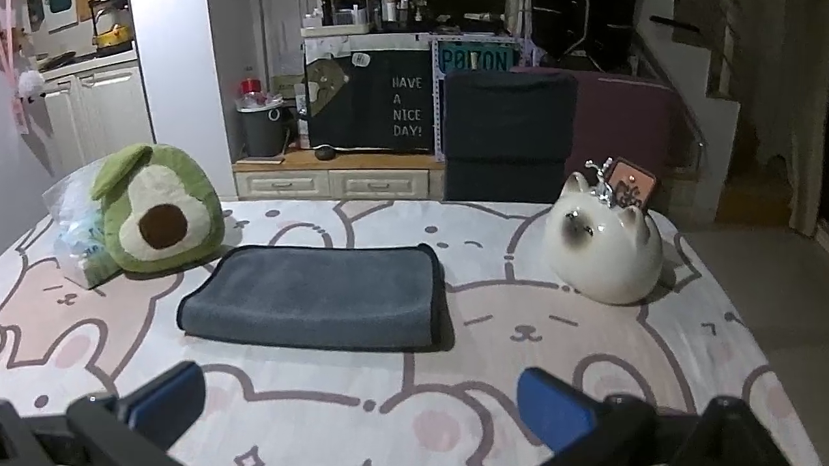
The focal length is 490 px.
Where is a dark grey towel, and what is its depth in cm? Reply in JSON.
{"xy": [379, 298], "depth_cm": 55.8}
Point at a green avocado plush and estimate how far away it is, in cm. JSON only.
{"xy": [161, 210], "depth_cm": 63.2}
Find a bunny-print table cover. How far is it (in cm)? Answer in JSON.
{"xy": [299, 425], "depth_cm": 42.8}
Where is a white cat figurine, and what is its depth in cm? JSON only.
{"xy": [603, 248], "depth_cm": 51.6}
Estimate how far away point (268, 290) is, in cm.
59.2
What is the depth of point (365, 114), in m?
2.284
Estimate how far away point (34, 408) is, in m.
0.437
